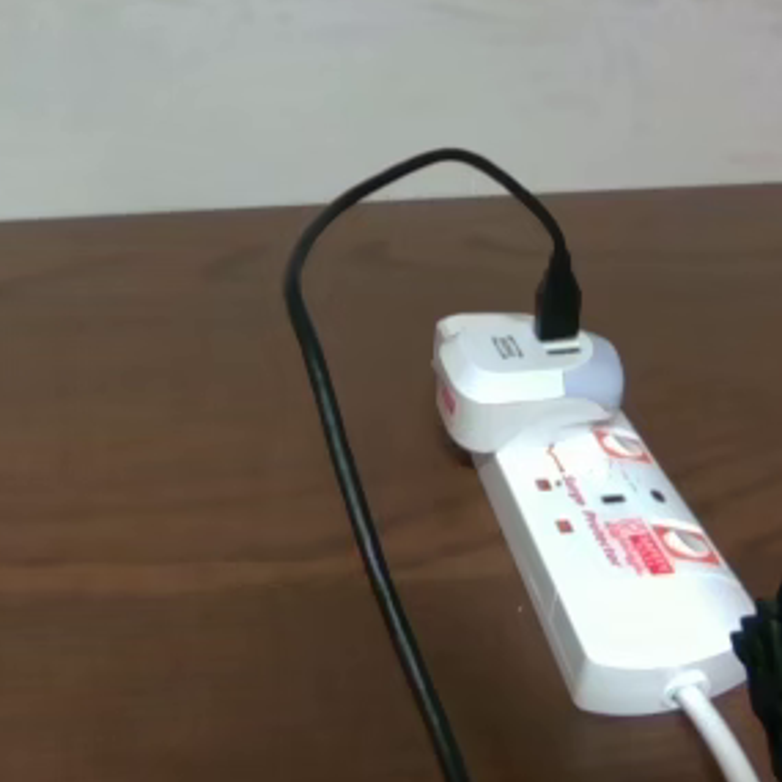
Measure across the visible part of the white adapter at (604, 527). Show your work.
True size ≈ 15.1 cm
Opposite edges: (505, 315), (681, 690)
Apparent size = √((681 − 505)² + (690 − 315)²) = 414 px
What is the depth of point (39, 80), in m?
0.549
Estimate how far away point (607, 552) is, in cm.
29.7
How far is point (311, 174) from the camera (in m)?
0.597
